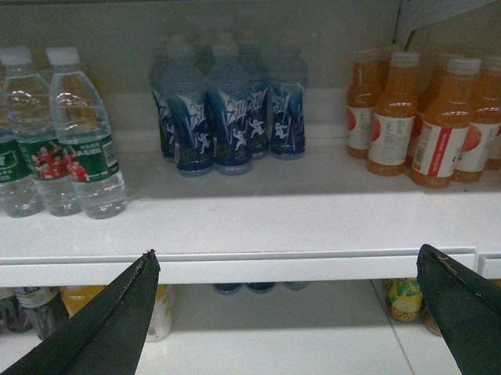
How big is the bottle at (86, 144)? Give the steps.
True size ≈ 21.9 cm
Edges: (61, 47), (106, 217)
Size in pixels = √((106 - 61)² + (217 - 47)²) = 176 px
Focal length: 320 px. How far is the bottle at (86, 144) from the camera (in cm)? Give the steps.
Depth = focal length · true size / size in pixels = 320 · 21.9 / 176 = 39.8 cm
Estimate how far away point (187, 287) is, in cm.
71.2
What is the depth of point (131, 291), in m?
0.079
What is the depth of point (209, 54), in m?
0.497
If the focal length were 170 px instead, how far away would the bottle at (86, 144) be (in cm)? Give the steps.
Depth = focal length · true size / size in pixels = 170 · 21.9 / 176 = 21.2 cm
